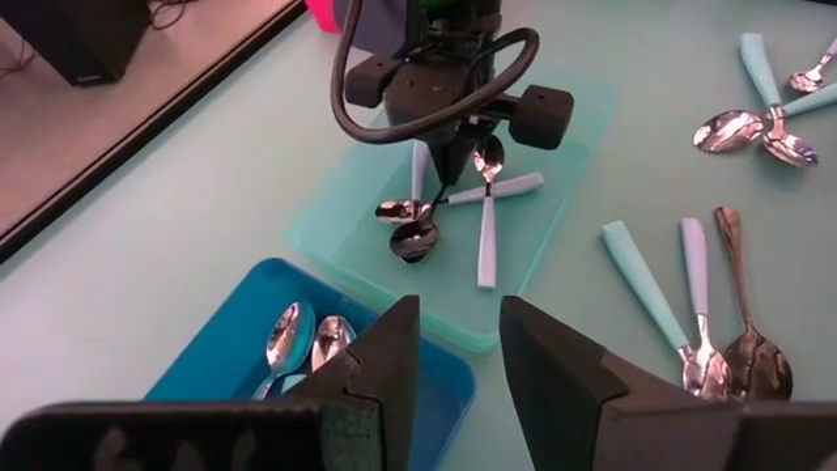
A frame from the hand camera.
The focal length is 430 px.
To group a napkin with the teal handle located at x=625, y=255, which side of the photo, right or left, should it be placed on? Right.
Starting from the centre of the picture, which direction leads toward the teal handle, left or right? Right.
